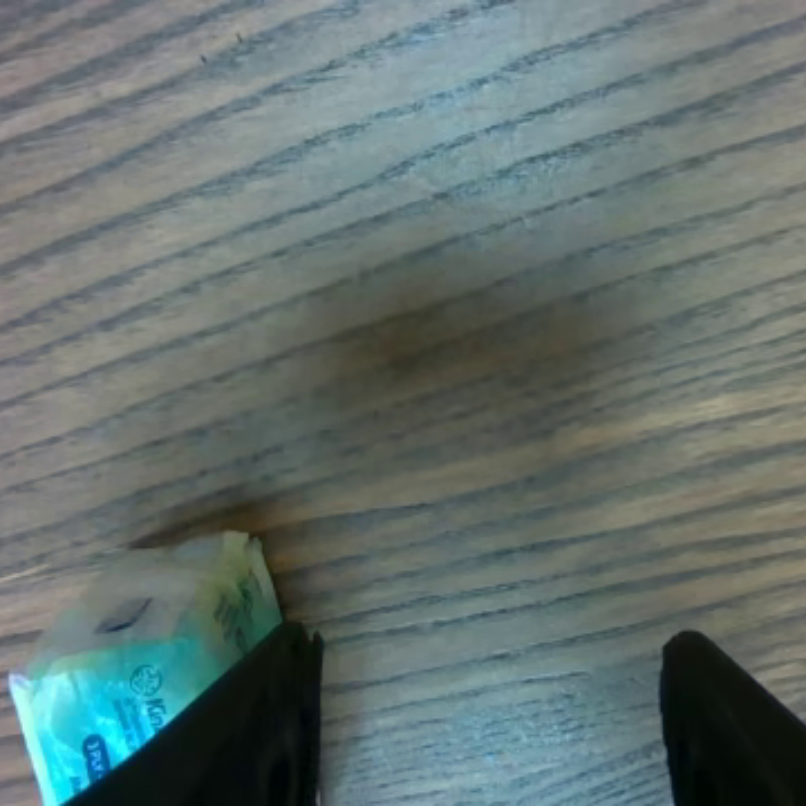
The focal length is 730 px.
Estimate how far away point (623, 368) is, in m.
0.14
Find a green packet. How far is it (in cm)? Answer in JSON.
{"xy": [175, 612], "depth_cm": 10.9}
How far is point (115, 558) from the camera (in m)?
0.14
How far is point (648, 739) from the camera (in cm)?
15.8
